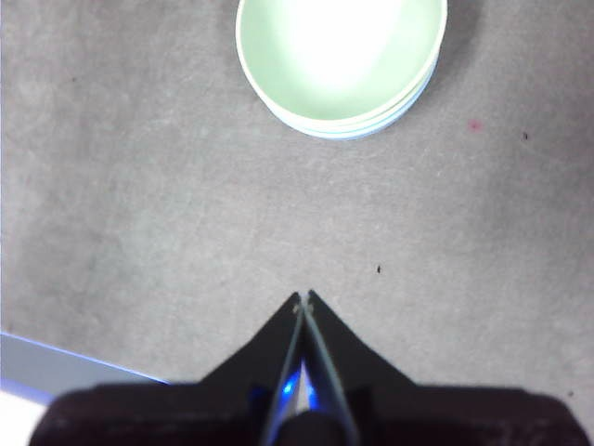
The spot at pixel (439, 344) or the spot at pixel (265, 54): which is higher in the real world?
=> The one that's higher is the spot at pixel (265, 54).
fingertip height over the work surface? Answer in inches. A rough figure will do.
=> The fingertips are 8 inches off the work surface.
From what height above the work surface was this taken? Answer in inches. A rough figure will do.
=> The camera is 13 inches above the work surface.
